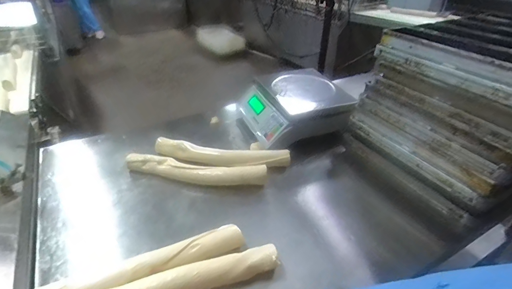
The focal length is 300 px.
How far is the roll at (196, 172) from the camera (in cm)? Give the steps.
Endpoints: (126, 165), (267, 178)
Physical size ≈ 36.2 cm
Size in the image = √((267 - 126)² + (178 - 165)²) = 142 px
Depth = focal length · physical size / size in the image = 300 · 36.2 / 142 = 76.5 cm
